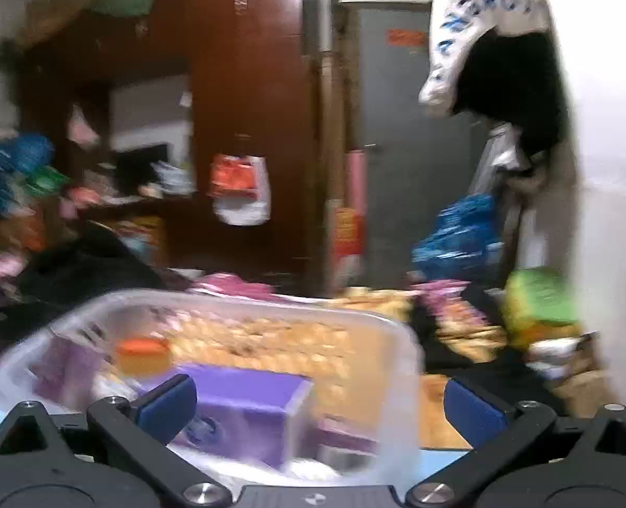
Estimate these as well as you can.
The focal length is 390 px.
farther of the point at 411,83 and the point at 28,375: point at 411,83
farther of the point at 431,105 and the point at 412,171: point at 412,171
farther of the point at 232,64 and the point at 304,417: point at 232,64
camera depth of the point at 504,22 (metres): 0.966
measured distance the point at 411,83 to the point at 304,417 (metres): 2.464
